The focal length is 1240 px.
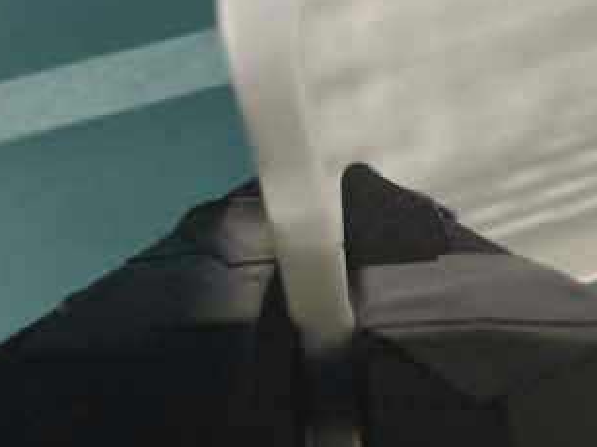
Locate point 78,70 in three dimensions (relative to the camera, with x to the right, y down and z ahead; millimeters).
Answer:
(-44, -30, 246)

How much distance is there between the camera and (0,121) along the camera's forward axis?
248 millimetres

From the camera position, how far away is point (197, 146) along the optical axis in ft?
0.86

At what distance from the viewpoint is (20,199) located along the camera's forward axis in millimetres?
259

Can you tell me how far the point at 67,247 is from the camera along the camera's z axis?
0.27 metres

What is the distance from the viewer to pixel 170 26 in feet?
0.81

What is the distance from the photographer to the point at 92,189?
0.26m

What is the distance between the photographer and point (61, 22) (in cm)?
24.0

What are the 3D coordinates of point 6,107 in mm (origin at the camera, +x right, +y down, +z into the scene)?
(-58, -23, 247)

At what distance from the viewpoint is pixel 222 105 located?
25.9 centimetres

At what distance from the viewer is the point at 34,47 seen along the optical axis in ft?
0.79
